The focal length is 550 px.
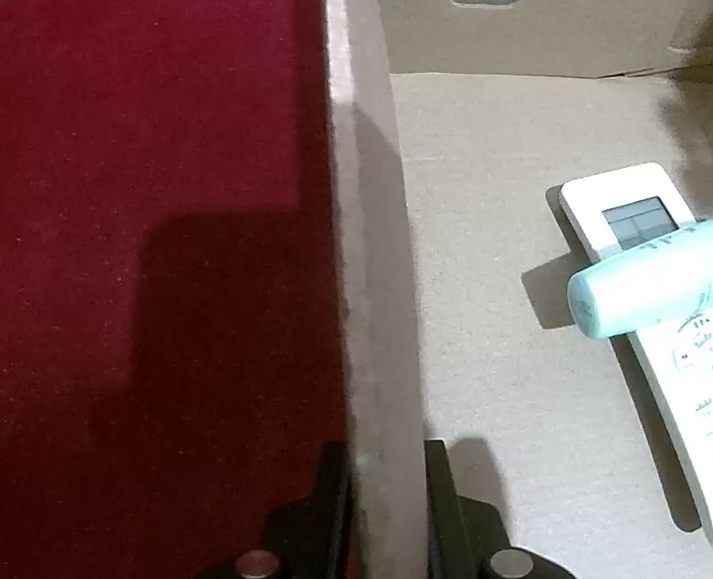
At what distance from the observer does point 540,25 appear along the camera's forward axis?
18.6 cm

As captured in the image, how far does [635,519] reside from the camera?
14.9 centimetres

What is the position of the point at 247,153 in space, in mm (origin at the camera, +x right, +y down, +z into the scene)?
(-42, -53, 205)

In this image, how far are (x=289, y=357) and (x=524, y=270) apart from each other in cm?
8.3

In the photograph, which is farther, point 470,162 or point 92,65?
point 92,65

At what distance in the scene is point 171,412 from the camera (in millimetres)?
167

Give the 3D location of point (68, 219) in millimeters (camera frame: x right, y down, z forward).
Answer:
(-115, -29, 198)

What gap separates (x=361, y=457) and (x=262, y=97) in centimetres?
18.7

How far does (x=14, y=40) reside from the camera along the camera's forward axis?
253 millimetres

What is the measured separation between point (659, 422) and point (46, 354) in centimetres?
21.5

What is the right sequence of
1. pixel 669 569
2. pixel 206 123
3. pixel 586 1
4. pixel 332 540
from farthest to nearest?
pixel 206 123 > pixel 586 1 > pixel 669 569 > pixel 332 540

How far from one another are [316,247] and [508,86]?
0.344ft

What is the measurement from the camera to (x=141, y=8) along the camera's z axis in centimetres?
25.1

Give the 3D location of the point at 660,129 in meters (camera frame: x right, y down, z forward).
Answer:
(0.129, -0.070, 0.202)

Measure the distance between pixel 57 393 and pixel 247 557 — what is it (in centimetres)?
12.9

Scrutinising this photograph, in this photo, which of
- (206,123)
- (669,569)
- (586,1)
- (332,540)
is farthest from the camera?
(206,123)

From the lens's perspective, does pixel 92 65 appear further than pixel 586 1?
Yes

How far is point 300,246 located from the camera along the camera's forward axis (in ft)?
0.62

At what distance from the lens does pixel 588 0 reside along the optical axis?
0.17 meters

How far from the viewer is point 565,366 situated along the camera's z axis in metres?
0.17

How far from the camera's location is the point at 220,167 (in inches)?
7.99

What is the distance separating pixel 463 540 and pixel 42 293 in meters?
0.18
